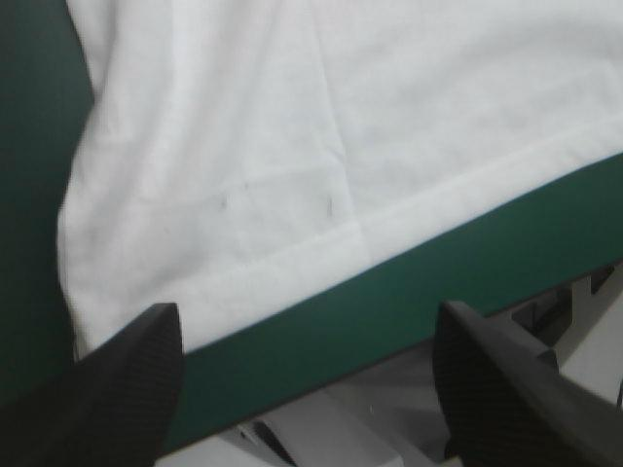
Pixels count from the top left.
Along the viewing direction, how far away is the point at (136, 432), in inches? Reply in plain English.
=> The range from the camera to the point at (136, 432) is 3.7 inches.
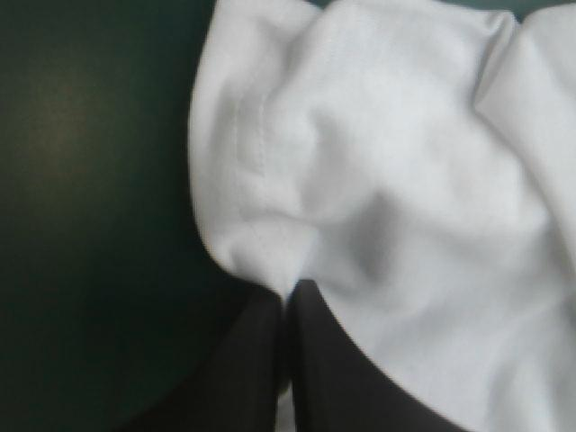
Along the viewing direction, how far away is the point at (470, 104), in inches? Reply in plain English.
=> The range from the camera to the point at (470, 104) is 5.1 inches.
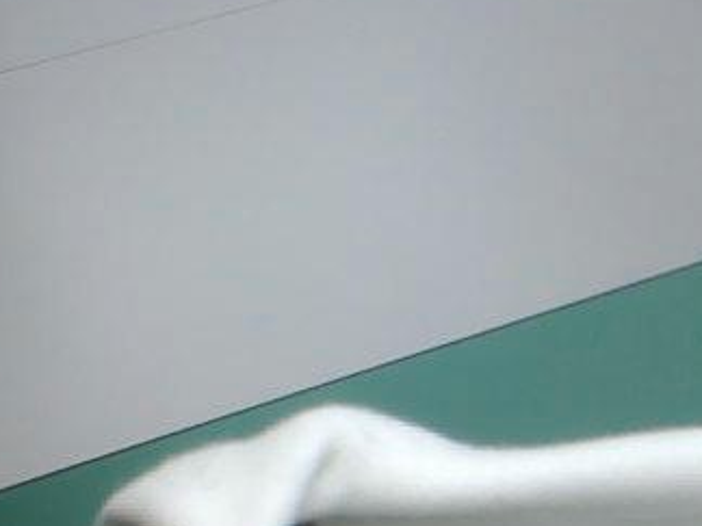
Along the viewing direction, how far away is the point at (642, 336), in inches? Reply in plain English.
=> The range from the camera to the point at (642, 336) is 25.8 inches.
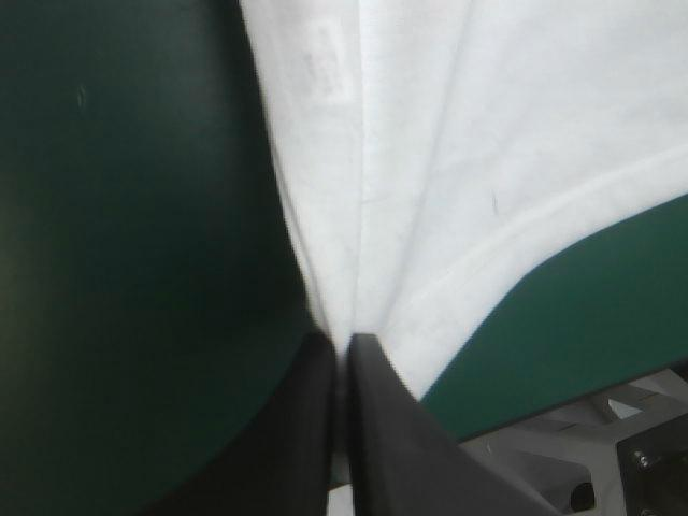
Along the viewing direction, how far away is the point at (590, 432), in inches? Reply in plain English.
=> The range from the camera to the point at (590, 432) is 13.9 inches.
